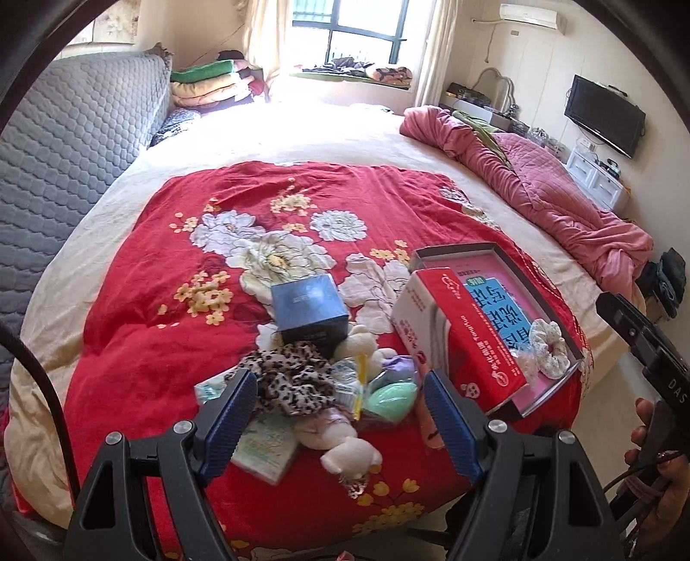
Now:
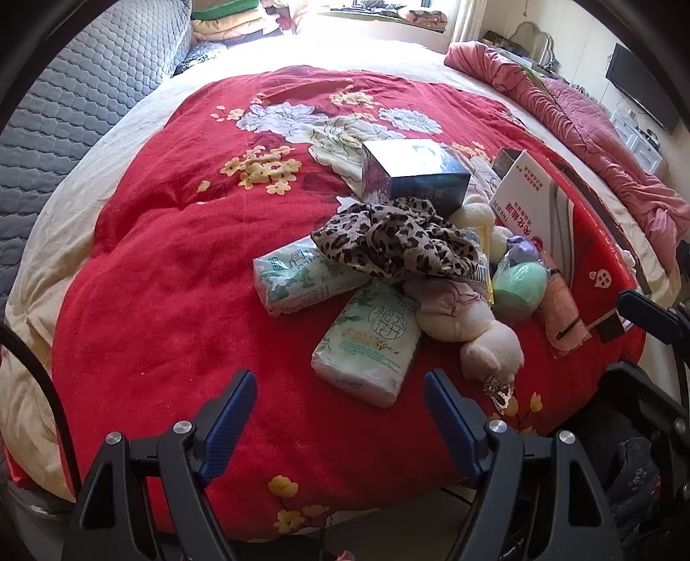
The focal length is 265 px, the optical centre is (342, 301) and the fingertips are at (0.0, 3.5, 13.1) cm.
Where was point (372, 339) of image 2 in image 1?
[262, 446]
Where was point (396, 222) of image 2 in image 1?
[271, 376]
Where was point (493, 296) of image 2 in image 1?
[360, 413]
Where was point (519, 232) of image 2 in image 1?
[405, 348]
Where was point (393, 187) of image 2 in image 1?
[284, 335]
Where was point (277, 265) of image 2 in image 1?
[209, 391]
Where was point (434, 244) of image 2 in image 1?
[292, 393]
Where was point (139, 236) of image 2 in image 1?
[119, 350]
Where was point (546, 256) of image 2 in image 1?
[426, 369]
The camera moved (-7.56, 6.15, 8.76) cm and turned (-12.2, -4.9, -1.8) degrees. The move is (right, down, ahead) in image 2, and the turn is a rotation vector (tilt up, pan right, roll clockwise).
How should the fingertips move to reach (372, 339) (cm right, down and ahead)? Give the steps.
In image 1: (262, 446)
Lens distortion: too large to triangulate
Depth ≈ 15.3 cm
Right of the camera = (x − centre x) × depth / focal length = (372 − 342) × 15.3 / 265 = 1.7 cm
Down from the camera = (y − centre y) × depth / focal length = (339 − 301) × 15.3 / 265 = 2.2 cm
From the fingertips = (right, down, depth) − fingertips = (1.7, 2.2, 15.3) − (0.0, 3.5, 13.1) = (1.7, -1.3, 2.2) cm
Would closing now pinch that exact spot? no
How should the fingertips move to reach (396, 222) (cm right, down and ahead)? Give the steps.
In image 1: (271, 376)
Lens distortion: too large to triangulate
Depth ≈ 14.7 cm
Right of the camera ≈ 3.1 cm
Down from the camera ≈ -4.6 cm
From the fingertips = (right, down, depth) − fingertips = (3.1, -4.6, 14.7) − (0.0, 3.5, 13.1) = (3.1, -8.1, 1.6) cm
Would closing now pinch that exact spot? no
